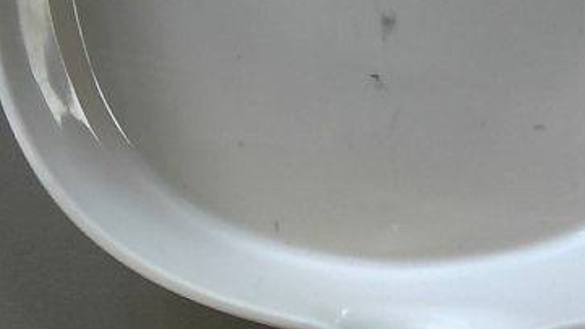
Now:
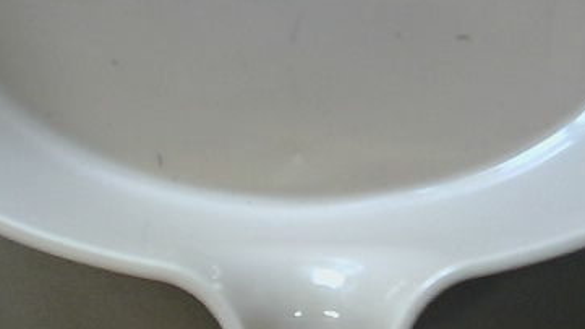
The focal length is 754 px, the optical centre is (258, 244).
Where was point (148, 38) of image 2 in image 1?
[267, 108]
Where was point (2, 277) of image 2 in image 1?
[147, 318]
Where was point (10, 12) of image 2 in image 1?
[151, 93]
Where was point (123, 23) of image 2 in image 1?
[246, 97]
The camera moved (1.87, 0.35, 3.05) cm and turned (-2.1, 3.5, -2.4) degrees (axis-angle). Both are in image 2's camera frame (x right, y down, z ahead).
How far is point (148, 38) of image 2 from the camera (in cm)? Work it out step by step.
Same point in image 1: (267, 108)
Lens distortion: small
Corrected for the turn = (267, 108) rotated by (2.1, -3.5, 2.4) degrees = (227, 79)
Shift in x = 227 - 148 = 79 px
Pixels from centre = 227 - 258 = -31 px
Depth = (focal length * move right - pixels from centre * move ahead) / shift = (754 * 1.87 - (-31) * 3.05) / 79 = (1409.98 - (-94.55)) / 79 = 1504.53 / 79 = 19.0 cm
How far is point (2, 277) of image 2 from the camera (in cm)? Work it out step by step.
Same point in image 1: (147, 318)
Lens distortion: small
Corrected for the turn = (147, 318) rotated by (2.1, -3.5, 2.4) degrees = (97, 285)
Shift in x = 97 - 2 = 95 px
Pixels from centre = 97 - 258 = -161 px
Depth = (focal length * move right - pixels from centre * move ahead) / shift = (754 * 1.87 - (-161) * 3.05) / 95 = (1409.98 - (-491.05)) / 95 = 1901.03 / 95 = 20.0 cm
